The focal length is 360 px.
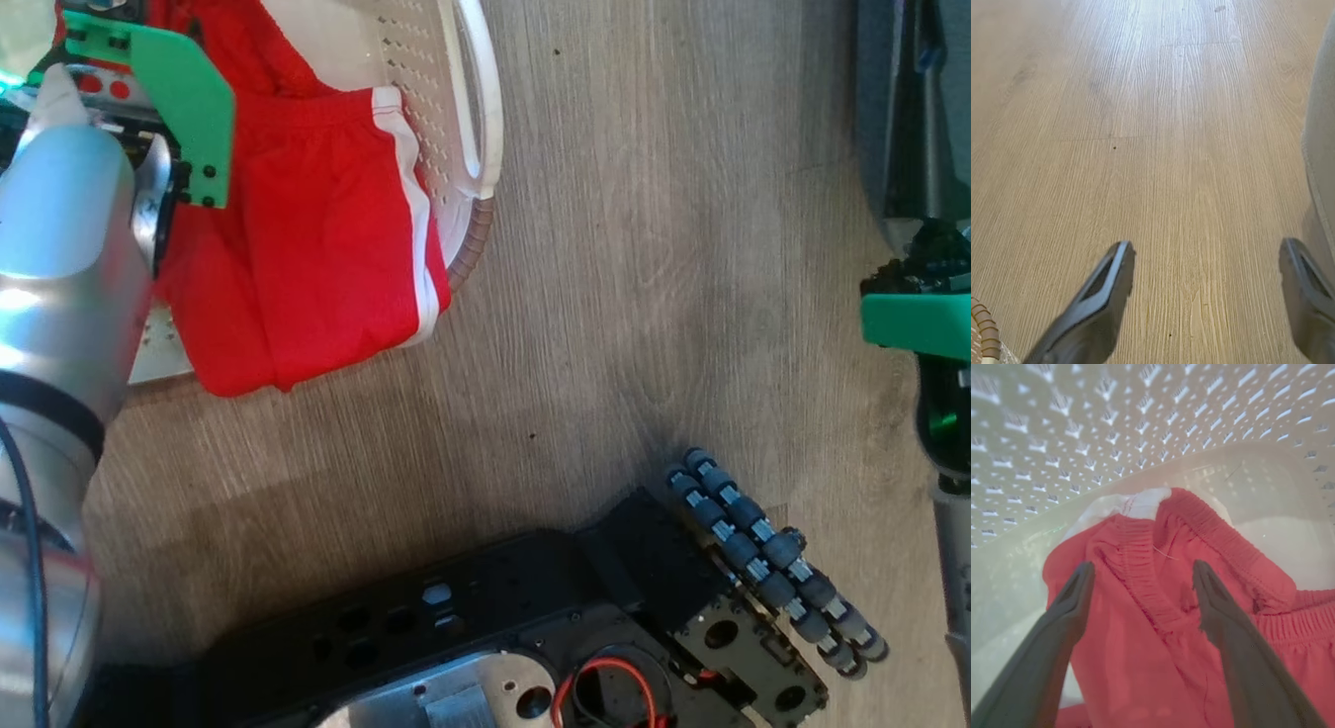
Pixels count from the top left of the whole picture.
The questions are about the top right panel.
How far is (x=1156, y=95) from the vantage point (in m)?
0.72

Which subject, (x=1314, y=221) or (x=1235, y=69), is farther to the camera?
(x=1235, y=69)

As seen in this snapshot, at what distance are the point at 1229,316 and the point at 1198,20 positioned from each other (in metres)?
0.76

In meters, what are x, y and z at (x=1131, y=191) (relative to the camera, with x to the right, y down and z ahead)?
(-0.031, 0.016, 0.558)

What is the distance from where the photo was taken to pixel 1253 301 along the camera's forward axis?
16.17 inches

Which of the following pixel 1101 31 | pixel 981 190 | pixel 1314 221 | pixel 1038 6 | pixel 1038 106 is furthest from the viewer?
pixel 1038 6

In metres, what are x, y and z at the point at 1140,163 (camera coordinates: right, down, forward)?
(-0.019, -0.028, 0.596)

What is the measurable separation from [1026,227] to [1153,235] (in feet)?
0.60

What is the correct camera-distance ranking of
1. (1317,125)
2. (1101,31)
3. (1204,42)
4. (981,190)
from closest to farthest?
(1317,125) → (981,190) → (1204,42) → (1101,31)

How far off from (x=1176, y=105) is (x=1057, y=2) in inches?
24.58

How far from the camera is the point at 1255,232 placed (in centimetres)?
47.4

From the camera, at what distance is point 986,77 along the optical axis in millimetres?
845

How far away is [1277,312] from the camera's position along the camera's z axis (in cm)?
39.7

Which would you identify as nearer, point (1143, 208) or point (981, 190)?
point (1143, 208)

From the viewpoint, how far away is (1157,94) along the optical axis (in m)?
0.72

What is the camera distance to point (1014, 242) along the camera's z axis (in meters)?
0.53

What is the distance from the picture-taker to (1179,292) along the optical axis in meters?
0.44

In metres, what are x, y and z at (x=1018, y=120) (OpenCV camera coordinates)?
(-0.246, -0.112, 0.721)

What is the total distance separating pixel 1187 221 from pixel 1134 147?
0.598 feet

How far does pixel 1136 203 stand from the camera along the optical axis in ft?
1.78

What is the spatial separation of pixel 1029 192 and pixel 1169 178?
8.45 inches

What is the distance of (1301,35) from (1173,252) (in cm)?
63.2

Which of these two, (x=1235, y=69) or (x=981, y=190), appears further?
(x=1235, y=69)
